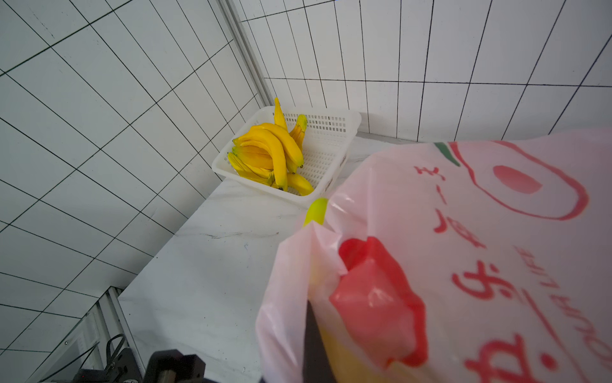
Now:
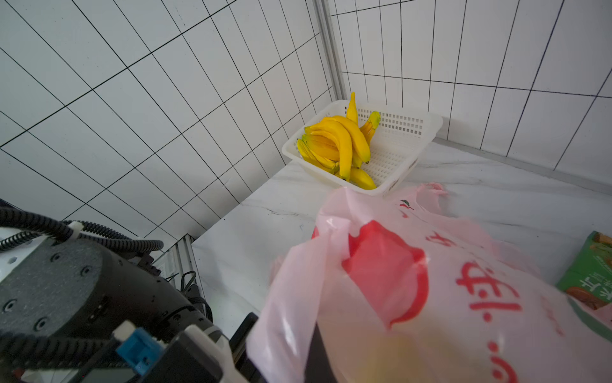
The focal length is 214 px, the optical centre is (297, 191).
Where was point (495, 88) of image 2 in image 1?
[398, 83]
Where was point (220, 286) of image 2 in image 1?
[160, 340]
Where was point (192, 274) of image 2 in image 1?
[121, 337]
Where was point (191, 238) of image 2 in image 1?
[118, 290]
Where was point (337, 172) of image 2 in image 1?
[273, 182]
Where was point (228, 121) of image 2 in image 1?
[140, 145]
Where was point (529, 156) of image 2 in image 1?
[433, 138]
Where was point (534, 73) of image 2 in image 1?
[423, 67]
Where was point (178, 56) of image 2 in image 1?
[52, 72]
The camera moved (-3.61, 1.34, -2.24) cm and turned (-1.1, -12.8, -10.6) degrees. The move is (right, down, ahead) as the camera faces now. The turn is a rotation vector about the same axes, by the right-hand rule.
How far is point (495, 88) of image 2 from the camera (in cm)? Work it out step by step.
Match in image 1: (398, 83)
Lens distortion: small, but non-square pixels can throw off triangulation
Depth ~ 43.6 cm
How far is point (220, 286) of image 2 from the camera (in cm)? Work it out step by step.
Match in image 1: (160, 340)
Lens distortion: small, but non-square pixels can throw off triangulation
Depth ~ 53.8 cm
